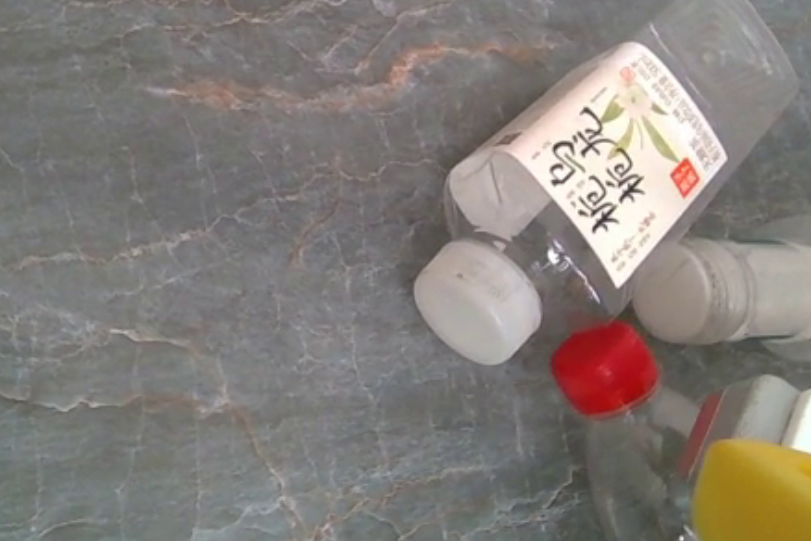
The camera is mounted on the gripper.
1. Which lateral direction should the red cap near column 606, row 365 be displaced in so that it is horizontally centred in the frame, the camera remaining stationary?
Left.
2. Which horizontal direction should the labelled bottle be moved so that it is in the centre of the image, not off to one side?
Left.
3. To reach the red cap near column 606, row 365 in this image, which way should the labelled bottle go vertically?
Down.
